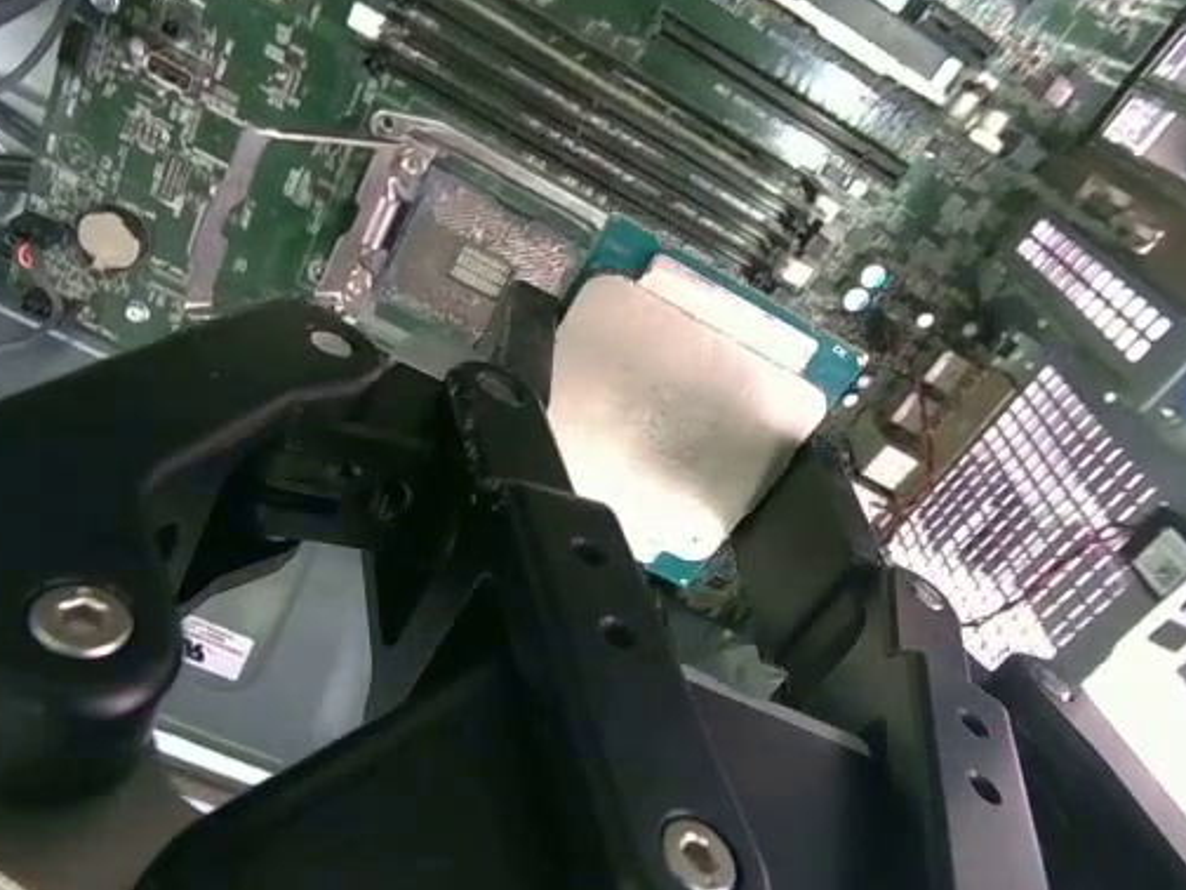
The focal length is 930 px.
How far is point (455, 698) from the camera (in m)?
0.075
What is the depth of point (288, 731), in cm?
24.7
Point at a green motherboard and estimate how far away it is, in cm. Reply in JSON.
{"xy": [817, 85], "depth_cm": 28.2}
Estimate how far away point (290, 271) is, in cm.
31.8
